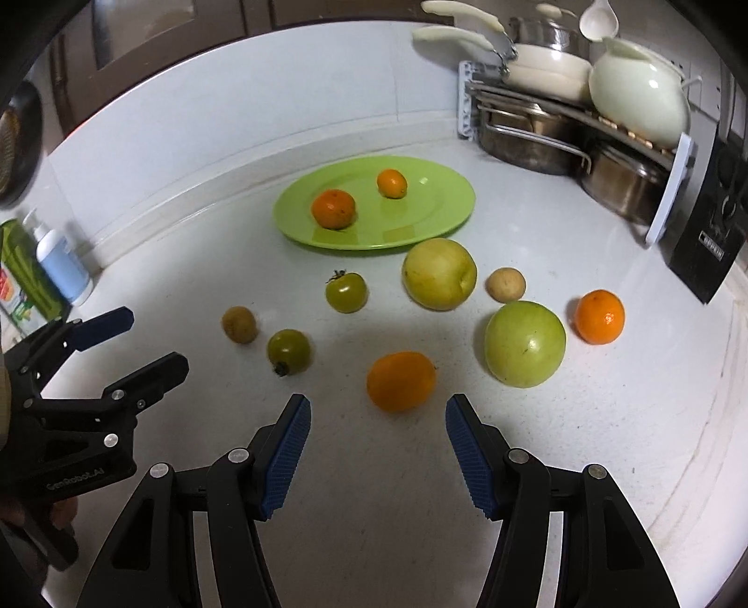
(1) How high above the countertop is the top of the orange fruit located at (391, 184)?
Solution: 34 millimeters
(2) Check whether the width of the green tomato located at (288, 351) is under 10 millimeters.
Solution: no
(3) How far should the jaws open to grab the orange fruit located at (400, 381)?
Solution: 38 millimeters
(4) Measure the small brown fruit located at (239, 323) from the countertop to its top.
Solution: 23 millimeters
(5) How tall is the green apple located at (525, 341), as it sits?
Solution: 47 millimeters
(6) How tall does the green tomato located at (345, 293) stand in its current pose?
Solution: 25 millimeters
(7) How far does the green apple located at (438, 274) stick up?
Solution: 45 millimeters
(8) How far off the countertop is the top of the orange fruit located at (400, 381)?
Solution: 28 millimeters
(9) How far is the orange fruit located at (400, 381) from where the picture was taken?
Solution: 145 millimeters
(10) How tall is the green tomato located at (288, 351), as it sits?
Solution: 24 millimeters
